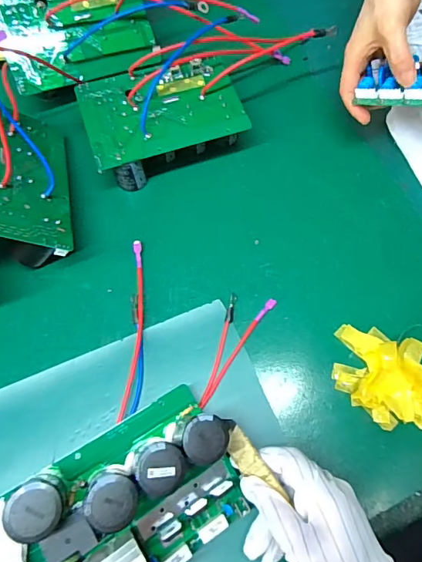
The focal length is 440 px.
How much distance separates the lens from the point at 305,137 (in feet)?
1.618

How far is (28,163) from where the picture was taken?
0.423 meters

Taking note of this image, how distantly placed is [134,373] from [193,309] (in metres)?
0.080

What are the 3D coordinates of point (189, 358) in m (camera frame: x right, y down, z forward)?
(-0.019, 0.070, 0.410)

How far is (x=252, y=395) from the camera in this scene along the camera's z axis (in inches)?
15.77

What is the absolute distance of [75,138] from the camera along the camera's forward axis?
48.6 centimetres

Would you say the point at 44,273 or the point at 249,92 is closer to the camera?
the point at 44,273

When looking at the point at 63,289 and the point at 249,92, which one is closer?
the point at 63,289

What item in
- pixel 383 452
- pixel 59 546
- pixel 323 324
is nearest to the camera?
pixel 59 546

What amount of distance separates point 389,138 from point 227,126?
197 millimetres

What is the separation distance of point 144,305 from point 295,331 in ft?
0.486

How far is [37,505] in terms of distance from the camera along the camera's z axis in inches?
11.18

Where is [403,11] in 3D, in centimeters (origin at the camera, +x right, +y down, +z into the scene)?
(17.1, -24.0, 36.5)

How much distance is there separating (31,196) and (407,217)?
1.247ft

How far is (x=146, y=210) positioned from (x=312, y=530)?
32.3 centimetres

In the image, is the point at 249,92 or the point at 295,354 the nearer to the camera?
the point at 295,354

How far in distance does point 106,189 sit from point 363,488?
1.240ft

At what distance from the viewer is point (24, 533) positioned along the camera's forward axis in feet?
0.915

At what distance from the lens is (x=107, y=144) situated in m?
0.428

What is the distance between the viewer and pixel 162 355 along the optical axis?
0.411m

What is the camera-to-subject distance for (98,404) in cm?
40.0

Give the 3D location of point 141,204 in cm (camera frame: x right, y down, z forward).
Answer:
(-7.3, -8.2, 46.5)

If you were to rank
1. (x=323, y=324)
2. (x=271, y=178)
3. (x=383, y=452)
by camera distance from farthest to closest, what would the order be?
(x=271, y=178) → (x=323, y=324) → (x=383, y=452)
